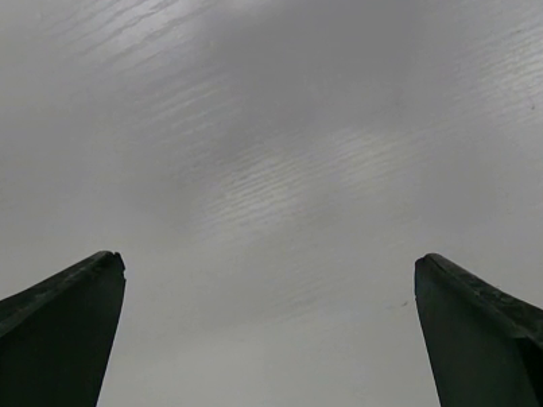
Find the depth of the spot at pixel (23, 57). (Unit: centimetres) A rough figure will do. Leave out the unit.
20
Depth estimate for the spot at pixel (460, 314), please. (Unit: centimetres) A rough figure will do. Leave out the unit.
11
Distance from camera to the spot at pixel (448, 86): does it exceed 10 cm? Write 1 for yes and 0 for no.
1
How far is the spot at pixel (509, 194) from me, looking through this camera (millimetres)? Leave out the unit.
214
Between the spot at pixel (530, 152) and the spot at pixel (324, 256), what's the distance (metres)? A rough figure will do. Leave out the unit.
0.09
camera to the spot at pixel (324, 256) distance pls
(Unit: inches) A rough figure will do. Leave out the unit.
9
